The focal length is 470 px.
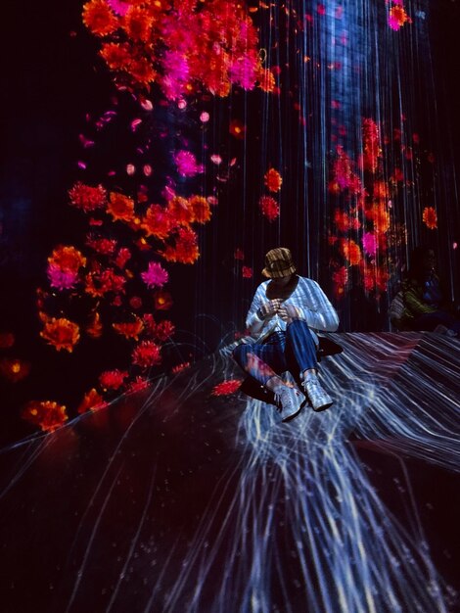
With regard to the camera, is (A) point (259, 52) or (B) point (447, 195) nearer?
(A) point (259, 52)

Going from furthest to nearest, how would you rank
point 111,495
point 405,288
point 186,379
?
point 405,288, point 186,379, point 111,495

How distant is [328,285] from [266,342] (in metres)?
2.10

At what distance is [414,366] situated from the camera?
7.95 ft

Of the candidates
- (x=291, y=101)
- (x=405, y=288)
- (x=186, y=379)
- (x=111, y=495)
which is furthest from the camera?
(x=291, y=101)

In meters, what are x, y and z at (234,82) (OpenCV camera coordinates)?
(0.04, -1.79, 3.74)

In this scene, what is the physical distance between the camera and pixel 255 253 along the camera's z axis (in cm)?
373

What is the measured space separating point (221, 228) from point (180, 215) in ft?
1.21

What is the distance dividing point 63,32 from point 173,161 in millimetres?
1034

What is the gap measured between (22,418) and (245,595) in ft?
6.31

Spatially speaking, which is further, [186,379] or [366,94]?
[366,94]

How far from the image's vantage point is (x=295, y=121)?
414 cm

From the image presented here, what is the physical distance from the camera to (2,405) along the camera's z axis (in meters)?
2.64

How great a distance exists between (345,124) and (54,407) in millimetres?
3685

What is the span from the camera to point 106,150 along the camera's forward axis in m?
3.09

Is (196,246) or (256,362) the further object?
(196,246)

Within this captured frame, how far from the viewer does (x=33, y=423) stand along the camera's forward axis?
2699mm

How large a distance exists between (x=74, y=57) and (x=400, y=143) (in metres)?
3.46

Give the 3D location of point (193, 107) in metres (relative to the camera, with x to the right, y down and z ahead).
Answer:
(-0.27, -1.48, 3.48)

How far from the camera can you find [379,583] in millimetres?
1116

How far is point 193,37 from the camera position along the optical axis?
3502 mm

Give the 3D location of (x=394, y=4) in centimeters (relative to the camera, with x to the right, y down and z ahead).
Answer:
(179, -328, 508)

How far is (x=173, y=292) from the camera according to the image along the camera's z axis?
10.8 ft
